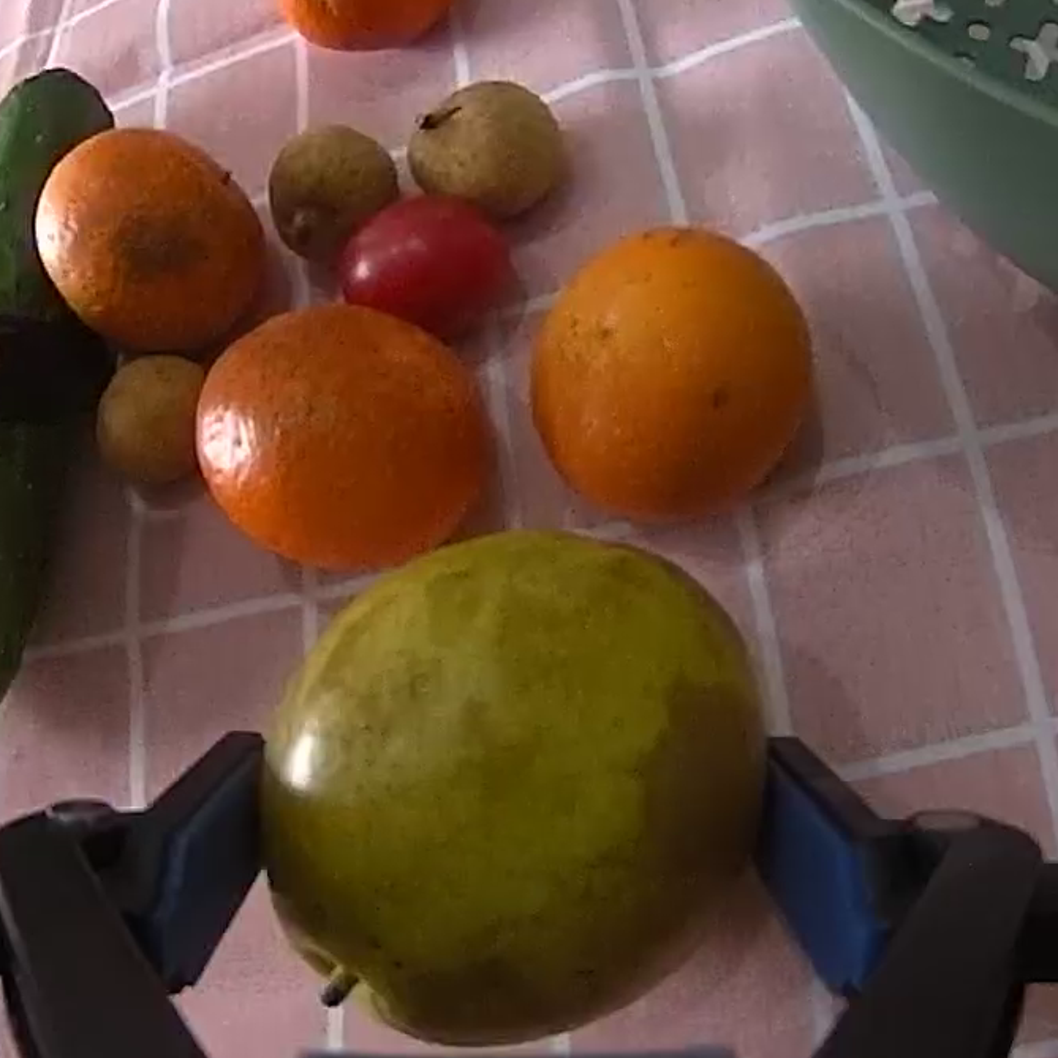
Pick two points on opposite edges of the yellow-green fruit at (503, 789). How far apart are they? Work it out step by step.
Real size ≈ 5.2 cm
Opposite edges: (263, 789), (761, 789)
Size in pixels = 761 - 263 = 498 px
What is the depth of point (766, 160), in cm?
20.9
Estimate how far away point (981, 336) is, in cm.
18.4
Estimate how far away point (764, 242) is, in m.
0.203
